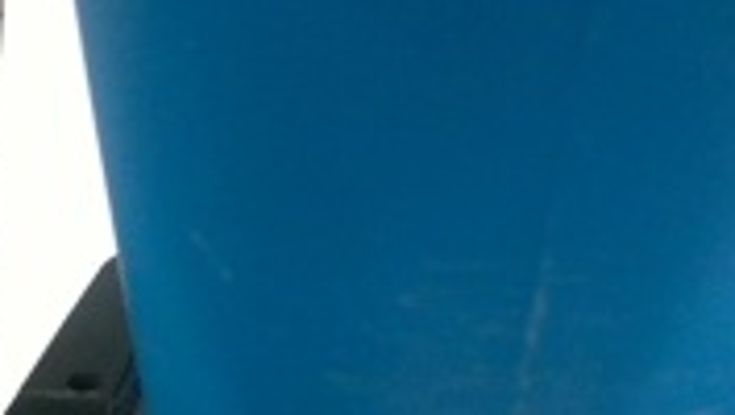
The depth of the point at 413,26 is 4.4cm.
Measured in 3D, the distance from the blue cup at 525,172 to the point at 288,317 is 1.7cm.
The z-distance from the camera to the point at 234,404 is 6.1cm.
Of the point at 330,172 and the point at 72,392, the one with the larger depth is the point at 72,392.
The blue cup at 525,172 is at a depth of 4.8cm.
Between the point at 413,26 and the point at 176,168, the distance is 1.7cm.
